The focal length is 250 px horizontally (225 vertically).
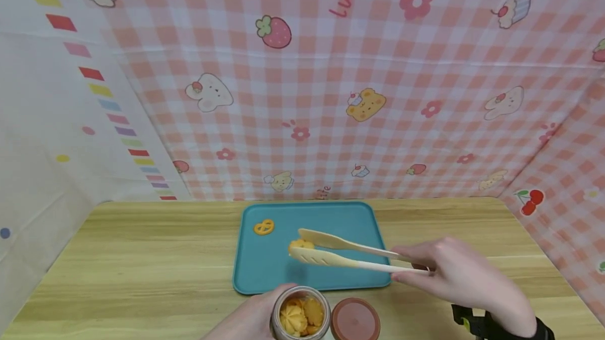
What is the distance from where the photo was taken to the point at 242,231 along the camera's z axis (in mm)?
543

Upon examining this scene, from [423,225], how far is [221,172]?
47.1cm

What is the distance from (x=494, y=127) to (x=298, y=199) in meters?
0.448

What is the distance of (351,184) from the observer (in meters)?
0.593

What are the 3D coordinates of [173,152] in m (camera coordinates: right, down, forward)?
(-0.253, -0.037, 0.506)

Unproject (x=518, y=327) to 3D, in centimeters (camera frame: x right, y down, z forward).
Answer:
(23.1, 18.8, 25.6)

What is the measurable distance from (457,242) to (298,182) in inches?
13.56

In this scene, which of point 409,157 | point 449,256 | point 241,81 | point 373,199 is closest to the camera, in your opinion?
point 449,256

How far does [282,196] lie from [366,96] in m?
0.321

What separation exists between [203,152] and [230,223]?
19.1 cm

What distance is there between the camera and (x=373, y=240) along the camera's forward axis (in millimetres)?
527

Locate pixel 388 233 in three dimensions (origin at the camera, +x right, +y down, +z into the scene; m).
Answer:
(0.190, 0.157, 0.544)

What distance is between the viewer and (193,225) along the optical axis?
0.563 meters

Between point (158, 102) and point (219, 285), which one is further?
point (219, 285)

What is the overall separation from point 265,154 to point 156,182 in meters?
0.262

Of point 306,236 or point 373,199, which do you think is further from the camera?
point 373,199

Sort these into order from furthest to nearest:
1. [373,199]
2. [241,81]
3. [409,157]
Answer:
[373,199], [409,157], [241,81]

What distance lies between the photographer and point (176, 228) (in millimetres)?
552

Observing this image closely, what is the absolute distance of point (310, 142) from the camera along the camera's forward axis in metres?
0.482

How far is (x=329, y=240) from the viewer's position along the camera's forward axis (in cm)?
39.0

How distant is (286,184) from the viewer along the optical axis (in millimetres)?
577

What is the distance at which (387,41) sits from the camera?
1.165ft

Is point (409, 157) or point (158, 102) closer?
point (158, 102)
